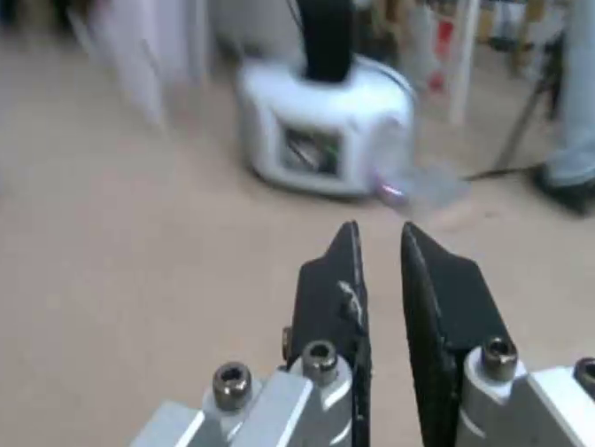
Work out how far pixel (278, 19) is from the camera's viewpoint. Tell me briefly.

Roughly 8.0 feet from the viewpoint.

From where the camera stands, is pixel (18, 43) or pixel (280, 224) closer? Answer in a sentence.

Pixel (280, 224) is closer.

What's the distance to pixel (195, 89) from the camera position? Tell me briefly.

Estimated at 6.7 feet.

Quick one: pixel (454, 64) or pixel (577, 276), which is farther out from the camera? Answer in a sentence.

Pixel (454, 64) is more distant.

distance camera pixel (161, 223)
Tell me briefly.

3.7 feet from the camera.

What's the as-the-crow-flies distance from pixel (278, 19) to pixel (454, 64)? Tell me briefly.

Close to 3.1 feet.

